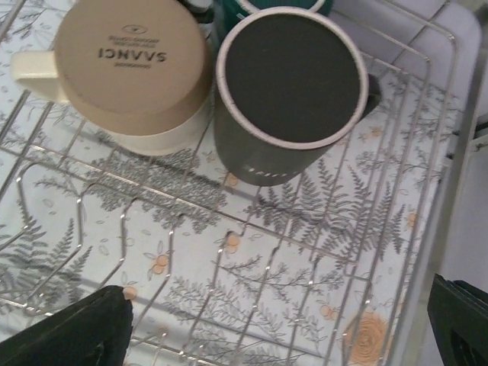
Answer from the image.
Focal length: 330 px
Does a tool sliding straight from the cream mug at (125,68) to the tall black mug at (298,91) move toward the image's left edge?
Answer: no
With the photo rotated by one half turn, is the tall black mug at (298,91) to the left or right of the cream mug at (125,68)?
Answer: left
